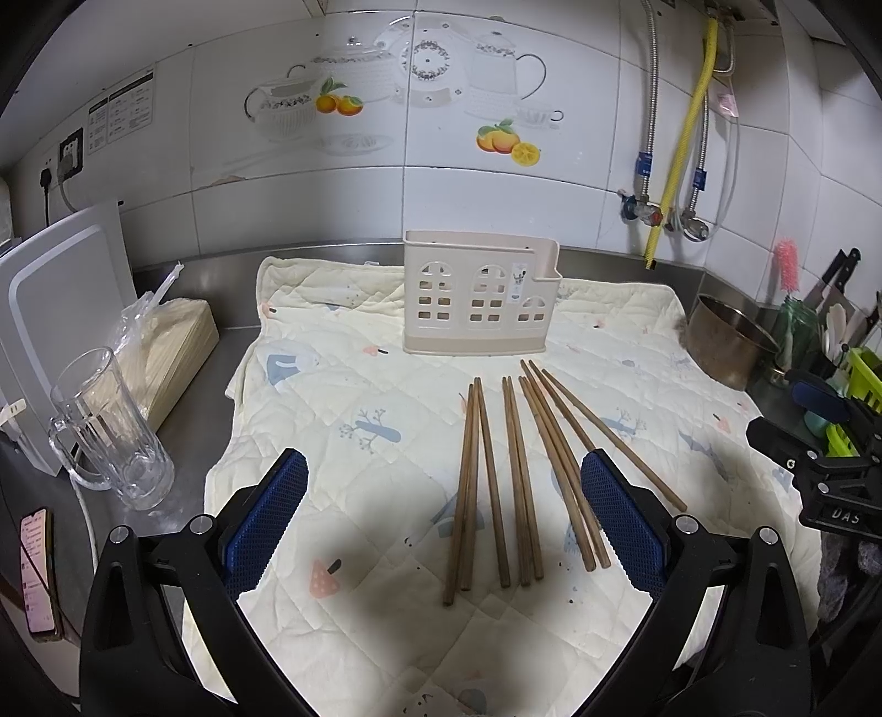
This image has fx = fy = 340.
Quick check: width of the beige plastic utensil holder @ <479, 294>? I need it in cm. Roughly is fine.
19cm
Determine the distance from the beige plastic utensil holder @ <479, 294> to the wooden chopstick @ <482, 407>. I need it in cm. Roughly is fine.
13cm
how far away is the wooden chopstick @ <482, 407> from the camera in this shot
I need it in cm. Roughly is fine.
35cm
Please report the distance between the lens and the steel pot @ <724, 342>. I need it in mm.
385mm
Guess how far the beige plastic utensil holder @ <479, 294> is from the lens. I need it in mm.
387mm
